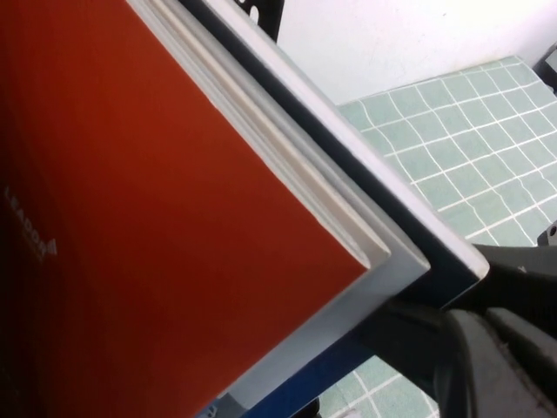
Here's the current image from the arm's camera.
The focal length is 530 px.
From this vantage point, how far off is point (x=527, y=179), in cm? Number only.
70.1

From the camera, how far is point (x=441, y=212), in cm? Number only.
60.5

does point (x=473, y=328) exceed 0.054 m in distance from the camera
Yep

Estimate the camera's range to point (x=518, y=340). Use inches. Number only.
3.8

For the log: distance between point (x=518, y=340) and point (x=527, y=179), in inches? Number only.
26.4

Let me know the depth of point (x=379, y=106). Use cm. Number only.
67.4

